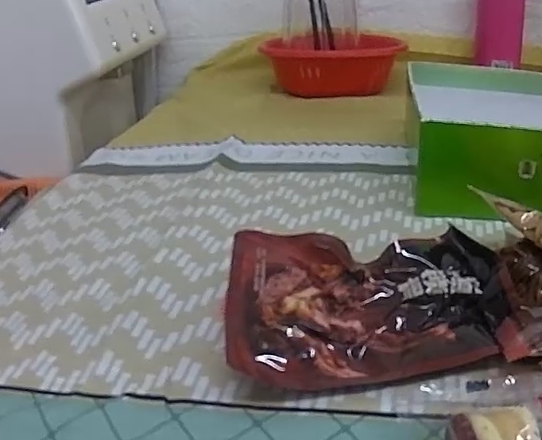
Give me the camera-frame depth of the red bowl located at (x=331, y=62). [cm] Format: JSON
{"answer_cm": 67.4}
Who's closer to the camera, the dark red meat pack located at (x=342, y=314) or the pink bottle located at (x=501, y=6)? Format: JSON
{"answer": "dark red meat pack"}
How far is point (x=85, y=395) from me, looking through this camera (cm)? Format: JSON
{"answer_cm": 26.1}
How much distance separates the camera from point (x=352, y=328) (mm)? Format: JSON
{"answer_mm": 266}
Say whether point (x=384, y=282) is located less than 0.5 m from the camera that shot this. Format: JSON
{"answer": true}
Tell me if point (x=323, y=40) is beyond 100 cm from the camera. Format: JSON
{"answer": false}
